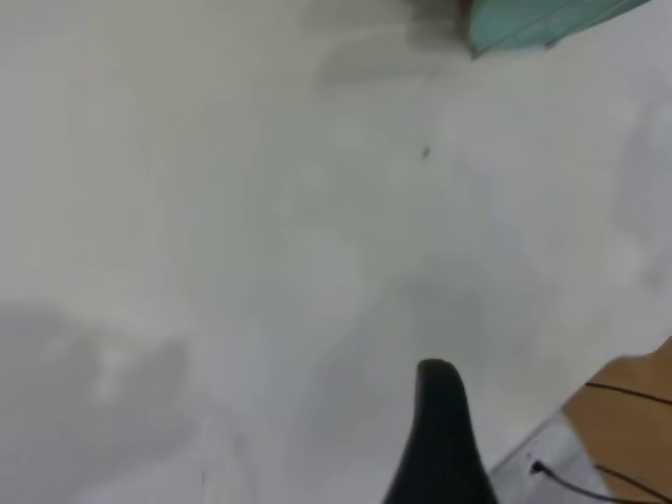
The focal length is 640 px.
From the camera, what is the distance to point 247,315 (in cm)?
42.2

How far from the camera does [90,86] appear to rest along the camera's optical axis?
0.388 metres

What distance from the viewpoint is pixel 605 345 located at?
0.563 metres

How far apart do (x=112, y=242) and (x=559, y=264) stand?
358 mm

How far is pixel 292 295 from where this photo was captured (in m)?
0.436

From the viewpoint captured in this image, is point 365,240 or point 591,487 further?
point 591,487

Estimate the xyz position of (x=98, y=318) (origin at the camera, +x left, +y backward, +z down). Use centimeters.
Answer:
(14.4, -38.2, 3.5)

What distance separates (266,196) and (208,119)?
0.203 feet

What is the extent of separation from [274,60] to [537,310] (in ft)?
0.943

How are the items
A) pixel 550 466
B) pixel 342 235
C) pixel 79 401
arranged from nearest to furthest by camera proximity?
pixel 79 401
pixel 342 235
pixel 550 466

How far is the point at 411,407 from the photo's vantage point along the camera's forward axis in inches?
18.55

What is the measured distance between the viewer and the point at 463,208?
0.505 m

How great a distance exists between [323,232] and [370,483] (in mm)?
179

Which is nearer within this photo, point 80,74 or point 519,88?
point 80,74

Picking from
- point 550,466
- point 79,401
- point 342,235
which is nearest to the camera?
point 79,401

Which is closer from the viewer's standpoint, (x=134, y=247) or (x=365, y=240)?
(x=134, y=247)

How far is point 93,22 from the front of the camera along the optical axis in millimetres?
392

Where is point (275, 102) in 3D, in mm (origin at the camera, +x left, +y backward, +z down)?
(46, -440, -108)

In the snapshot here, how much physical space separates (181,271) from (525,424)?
0.299 m

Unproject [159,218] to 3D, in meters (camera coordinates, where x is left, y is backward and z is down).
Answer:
(0.114, -0.400, -0.025)

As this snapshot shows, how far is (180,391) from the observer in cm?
40.0

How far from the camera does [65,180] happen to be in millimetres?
378

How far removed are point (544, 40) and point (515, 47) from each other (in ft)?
0.087
